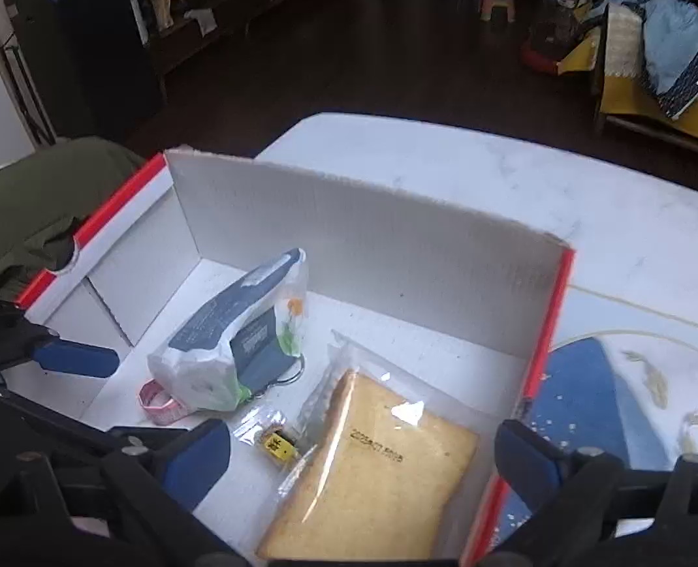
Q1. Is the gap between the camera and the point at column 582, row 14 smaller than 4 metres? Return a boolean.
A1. True

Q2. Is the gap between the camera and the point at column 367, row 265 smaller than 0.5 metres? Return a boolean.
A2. True

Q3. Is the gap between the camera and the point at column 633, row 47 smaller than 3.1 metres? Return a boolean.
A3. True

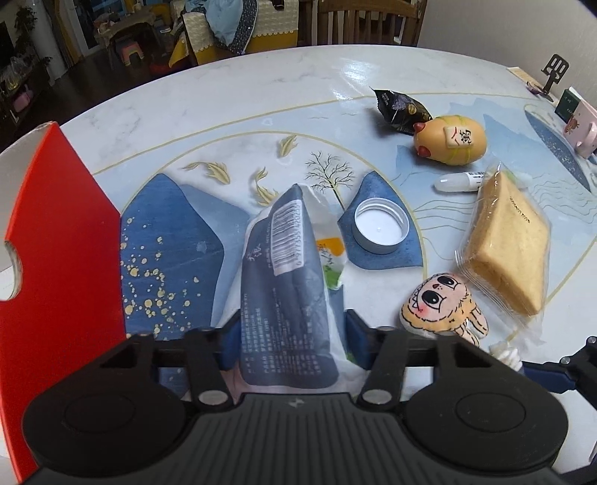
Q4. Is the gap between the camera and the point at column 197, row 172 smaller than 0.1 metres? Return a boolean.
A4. False

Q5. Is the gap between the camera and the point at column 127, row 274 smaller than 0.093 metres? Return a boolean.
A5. False

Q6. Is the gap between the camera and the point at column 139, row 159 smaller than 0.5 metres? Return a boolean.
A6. True

